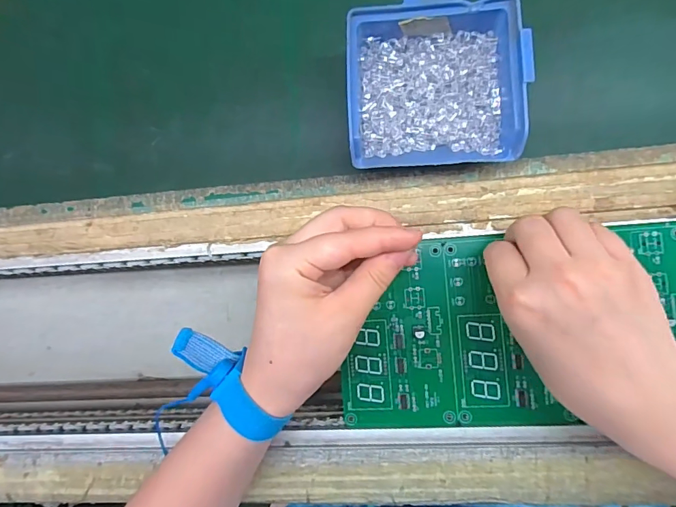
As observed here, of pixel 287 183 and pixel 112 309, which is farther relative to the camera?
pixel 112 309

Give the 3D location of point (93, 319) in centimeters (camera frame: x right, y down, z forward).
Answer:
(-25.8, 6.9, 45.4)

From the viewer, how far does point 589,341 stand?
0.218m

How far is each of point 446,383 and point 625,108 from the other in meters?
0.218

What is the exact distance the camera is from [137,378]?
43.9cm

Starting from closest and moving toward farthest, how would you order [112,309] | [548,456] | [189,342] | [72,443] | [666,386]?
[666,386], [189,342], [548,456], [72,443], [112,309]

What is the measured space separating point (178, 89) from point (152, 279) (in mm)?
207

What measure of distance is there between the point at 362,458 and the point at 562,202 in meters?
0.215

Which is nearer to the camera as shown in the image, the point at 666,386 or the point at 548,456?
the point at 666,386

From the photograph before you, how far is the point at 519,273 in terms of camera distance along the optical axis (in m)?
0.238

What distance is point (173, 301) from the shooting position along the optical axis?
44.5 centimetres

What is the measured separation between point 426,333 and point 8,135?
0.358 metres

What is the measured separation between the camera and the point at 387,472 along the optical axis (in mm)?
294

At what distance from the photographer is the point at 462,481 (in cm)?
29.0

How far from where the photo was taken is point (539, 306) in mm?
222

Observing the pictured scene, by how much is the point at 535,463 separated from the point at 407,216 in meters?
0.177

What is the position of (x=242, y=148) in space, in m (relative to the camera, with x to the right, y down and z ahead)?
(-0.070, -0.077, 0.316)

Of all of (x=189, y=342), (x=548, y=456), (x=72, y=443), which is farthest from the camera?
(x=72, y=443)

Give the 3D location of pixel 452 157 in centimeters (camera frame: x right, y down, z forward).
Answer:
(7.2, -6.1, 27.4)

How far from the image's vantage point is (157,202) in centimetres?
31.5

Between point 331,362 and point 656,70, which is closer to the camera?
point 331,362

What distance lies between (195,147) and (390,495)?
277 mm

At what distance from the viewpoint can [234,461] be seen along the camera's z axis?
0.247m
